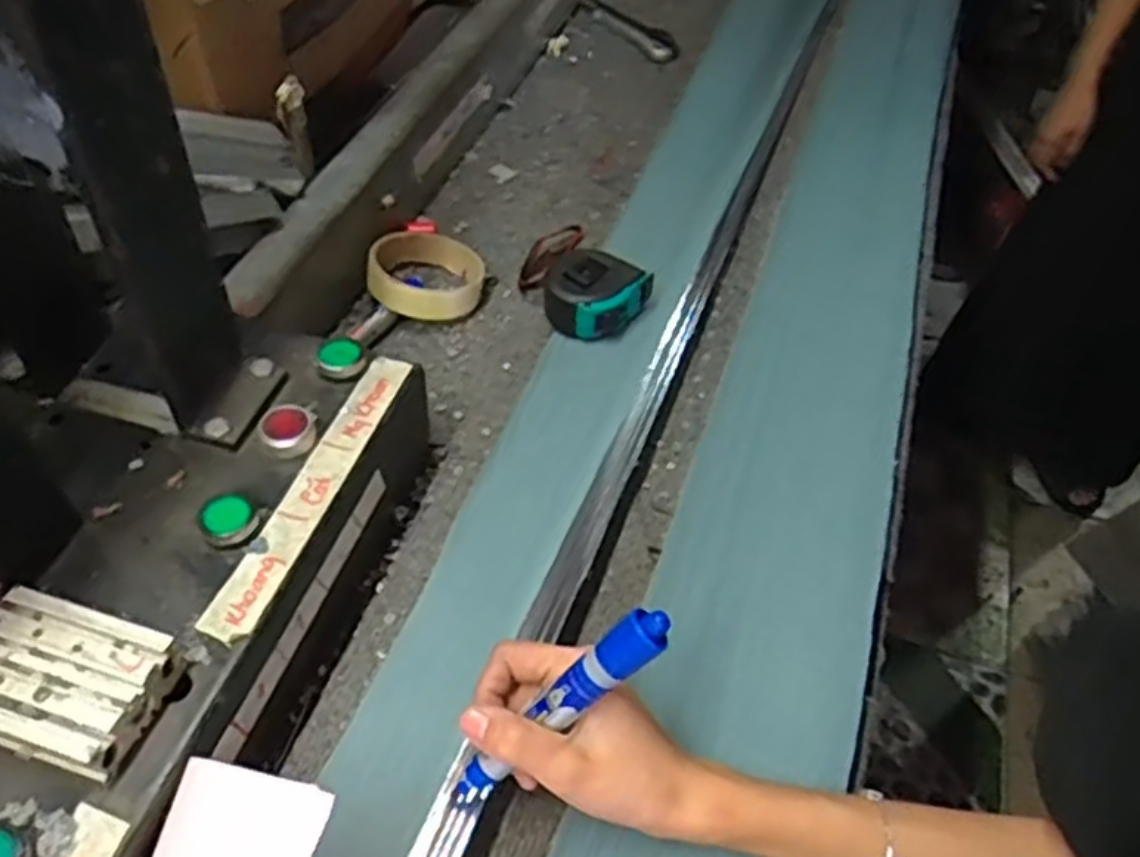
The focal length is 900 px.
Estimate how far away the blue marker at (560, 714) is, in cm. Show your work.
Edges: (451, 795), (668, 615)
True size parallel to the image plane: about 12.2 cm
Size in the image = sqrt((668 - 451)^2 + (795 - 615)^2) = 282 px
Depth = focal length * true size / size in the image = 900 * 12.2 / 282 = 38.9 cm
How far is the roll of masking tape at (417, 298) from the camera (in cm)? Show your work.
Edges: (366, 276), (485, 276)
True size parallel to the image plane: about 8.9 cm
Size in the image = 485 - 366 = 119 px
Depth = focal length * true size / size in the image = 900 * 8.9 / 119 = 67.3 cm
